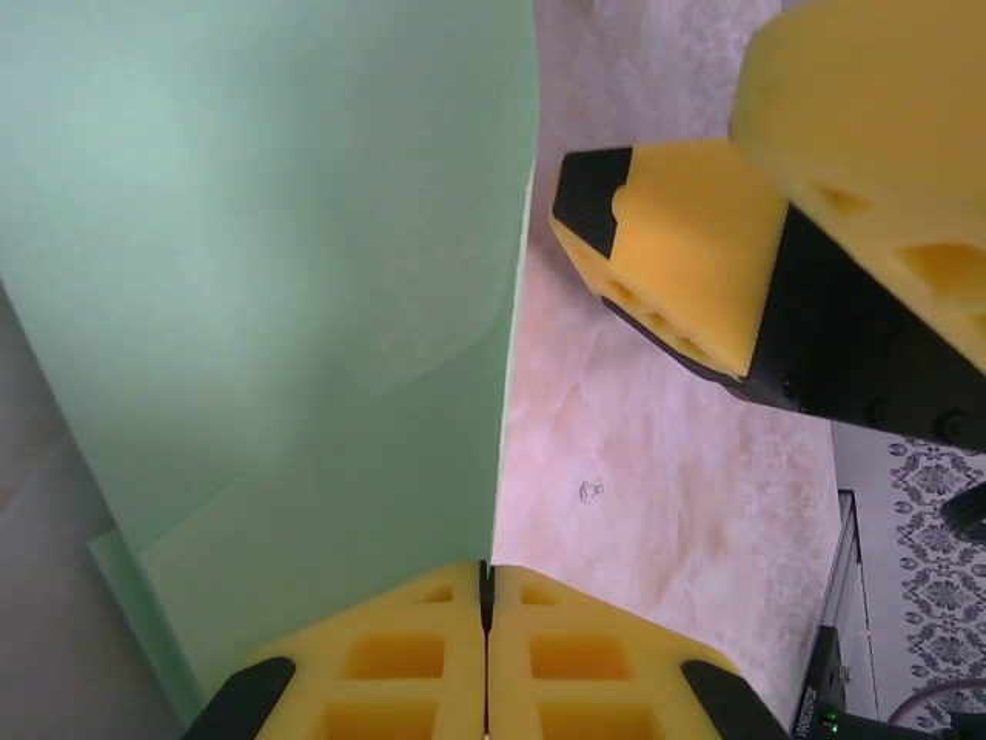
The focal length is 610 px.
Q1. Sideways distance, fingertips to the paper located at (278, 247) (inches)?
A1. 1.3 left

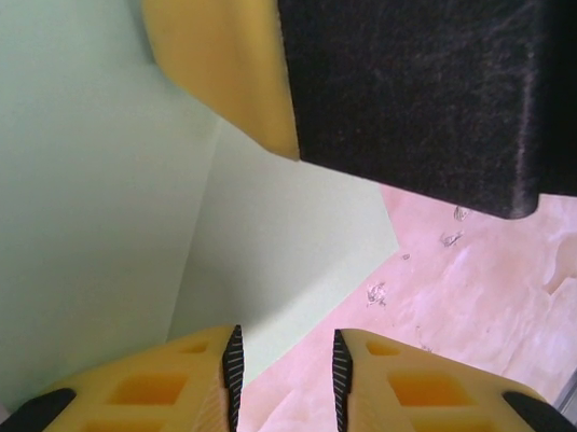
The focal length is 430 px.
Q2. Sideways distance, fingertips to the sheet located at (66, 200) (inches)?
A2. 1.6 left

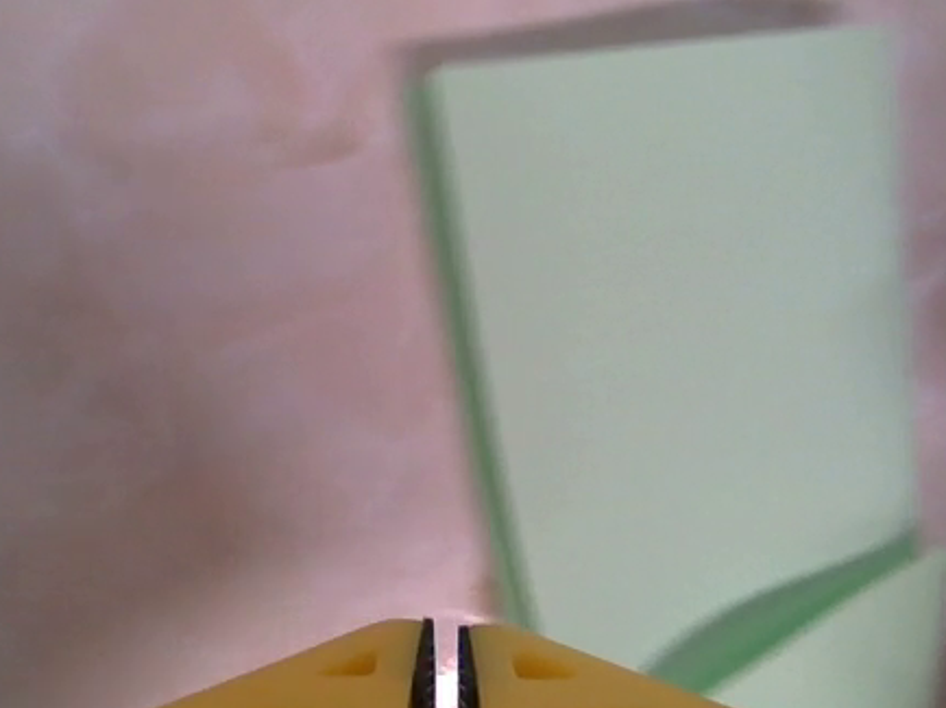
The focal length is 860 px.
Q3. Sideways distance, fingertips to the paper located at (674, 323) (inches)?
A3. 1.5 right

